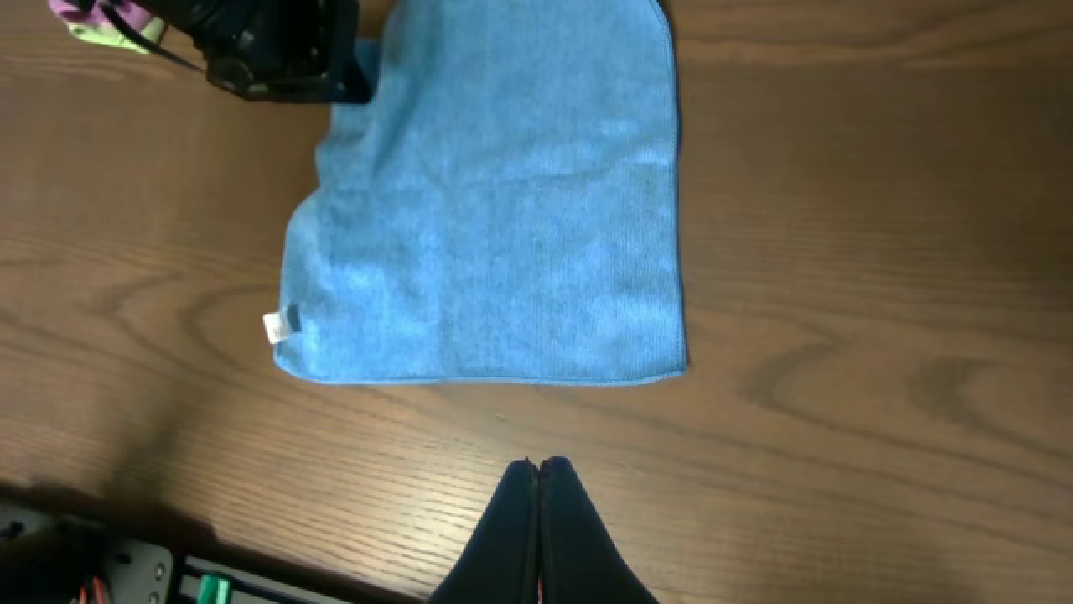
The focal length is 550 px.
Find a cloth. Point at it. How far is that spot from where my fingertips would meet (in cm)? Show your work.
Where the fingertips would meet: at (530, 499), depth ≈ 9.5 cm
Cloth: at (482, 252), depth ≈ 38.9 cm
Ahead = object depth − fingertip depth = 38.9 − 9.5 = 29.4 cm
Right of the fingertips ≈ -3.5 cm
Down from the fingertips ≈ -6.8 cm
Straight-line distance = √(ahead² + right² + down²) = √(29.4² + (-3.5)² + (-6.8)²) = 30.4 cm
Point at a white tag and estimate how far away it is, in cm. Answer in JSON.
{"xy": [277, 329], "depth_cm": 41.5}
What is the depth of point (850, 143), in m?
0.342
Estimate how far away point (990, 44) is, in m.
0.332
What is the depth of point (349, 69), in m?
0.404
